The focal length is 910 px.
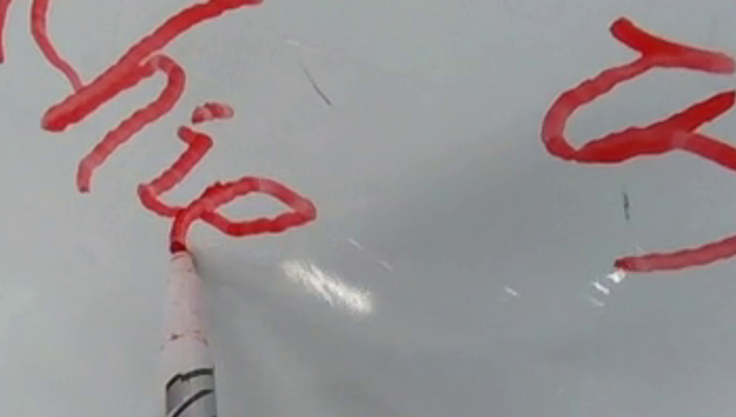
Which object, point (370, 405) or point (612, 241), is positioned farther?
point (370, 405)

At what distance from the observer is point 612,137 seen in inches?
6.02

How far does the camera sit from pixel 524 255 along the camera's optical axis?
16.5 cm

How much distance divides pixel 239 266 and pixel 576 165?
0.067 m

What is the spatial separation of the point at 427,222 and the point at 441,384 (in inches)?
1.34

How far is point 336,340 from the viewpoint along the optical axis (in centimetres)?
18.3

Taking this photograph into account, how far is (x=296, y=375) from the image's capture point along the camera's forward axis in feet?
0.621

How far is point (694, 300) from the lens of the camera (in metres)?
0.159

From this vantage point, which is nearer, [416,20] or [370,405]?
[416,20]

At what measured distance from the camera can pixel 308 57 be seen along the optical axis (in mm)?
162

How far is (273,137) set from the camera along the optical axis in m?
0.170

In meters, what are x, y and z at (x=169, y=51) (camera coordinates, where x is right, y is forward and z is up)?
(-0.037, 0.169, 0.029)

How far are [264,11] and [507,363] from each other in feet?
0.254

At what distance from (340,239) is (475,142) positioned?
3.2cm

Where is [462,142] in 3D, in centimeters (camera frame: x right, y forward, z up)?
(1.5, 16.0, 1.1)

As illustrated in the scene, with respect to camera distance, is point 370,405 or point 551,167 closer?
point 551,167

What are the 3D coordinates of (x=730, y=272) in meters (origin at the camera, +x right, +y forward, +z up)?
(0.057, 0.155, -0.011)

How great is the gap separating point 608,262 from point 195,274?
0.253ft

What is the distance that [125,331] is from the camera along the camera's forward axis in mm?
199

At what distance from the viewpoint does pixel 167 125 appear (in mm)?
175
